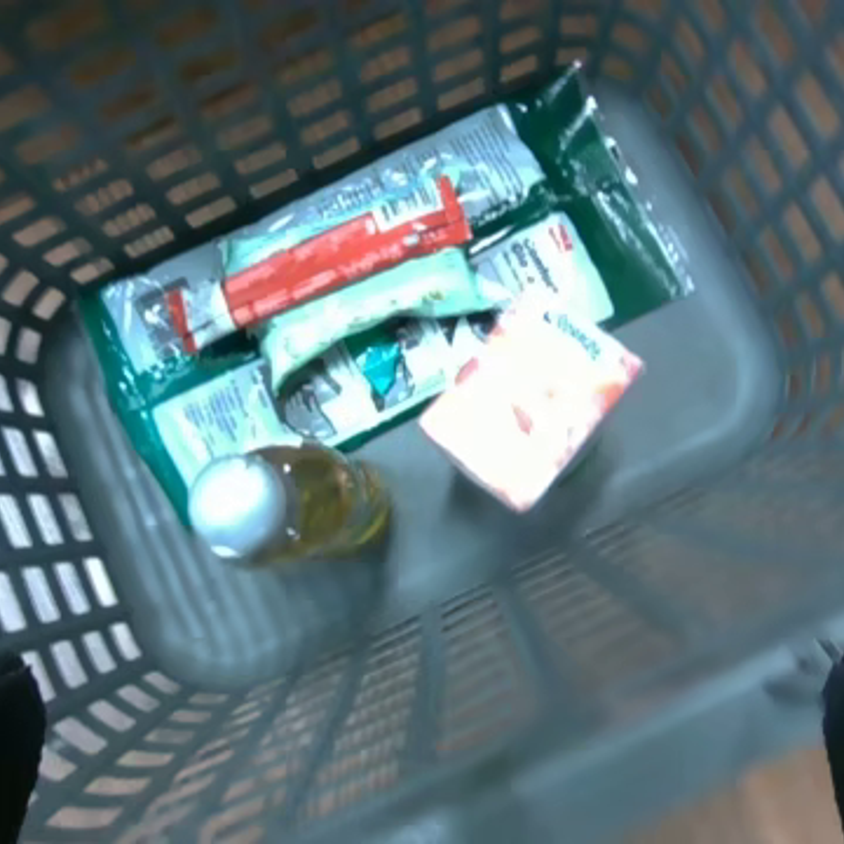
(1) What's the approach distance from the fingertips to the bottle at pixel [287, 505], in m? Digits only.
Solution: 0.132
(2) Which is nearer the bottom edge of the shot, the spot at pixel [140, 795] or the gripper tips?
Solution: the spot at pixel [140, 795]
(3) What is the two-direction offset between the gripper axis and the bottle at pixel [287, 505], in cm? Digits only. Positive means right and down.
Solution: (-4.6, 5.5)
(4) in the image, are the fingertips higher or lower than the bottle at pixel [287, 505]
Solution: lower
